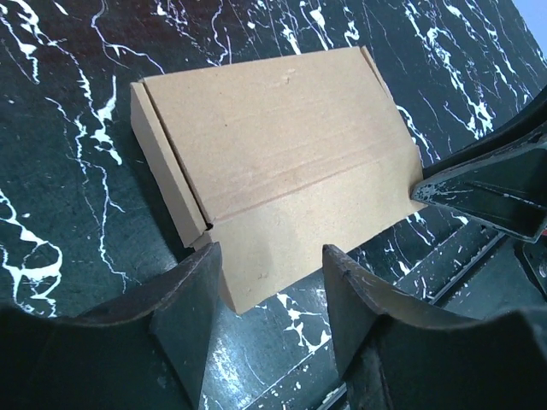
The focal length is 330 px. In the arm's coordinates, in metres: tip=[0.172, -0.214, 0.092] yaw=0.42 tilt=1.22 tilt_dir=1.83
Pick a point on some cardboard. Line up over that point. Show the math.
Cardboard: pixel (282, 157)
Going straight down, the gripper lands at: (246, 261)
Gap right in the image: about 0.018 m
Gap up in the image: about 0.062 m
Image right, in the arm's axes = (cos(yaw), sin(yaw)) = (cos(0.42), sin(0.42)) = (0.913, 0.408)
Image up, in the arm's axes = (-sin(yaw), cos(yaw)) = (-0.408, 0.913)
Move = gap right * image right + gap up * image up = 0.018 * (0.913, 0.408) + 0.062 * (-0.408, 0.913) = (-0.009, 0.064) m
Target = tip + move = (0.172, -0.214) + (-0.009, 0.064) = (0.163, -0.150) m
Length of the move = sqrt((-0.009)^2 + 0.064^2) = 0.065 m
Lined up already (within 0.02 m)? 0.065 >= 0.02, so no
